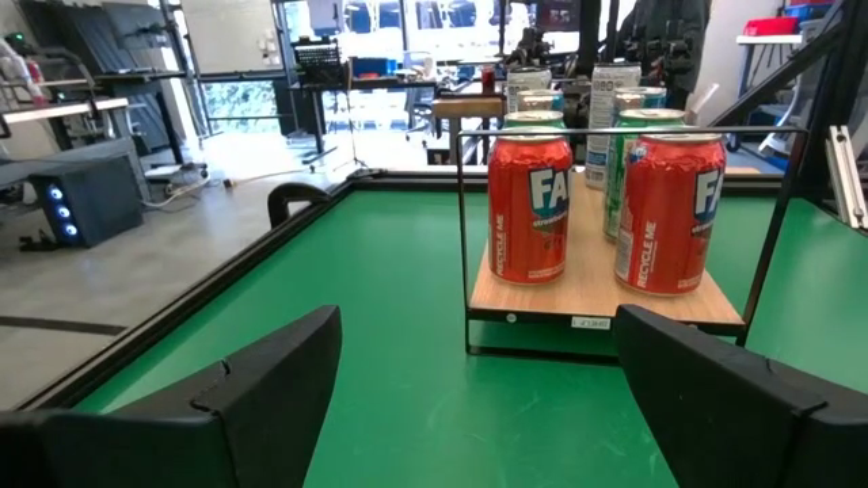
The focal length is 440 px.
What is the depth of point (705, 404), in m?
0.075
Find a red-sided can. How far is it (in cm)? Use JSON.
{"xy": [676, 163], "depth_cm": 29.9}
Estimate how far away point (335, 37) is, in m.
3.507
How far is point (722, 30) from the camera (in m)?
3.844
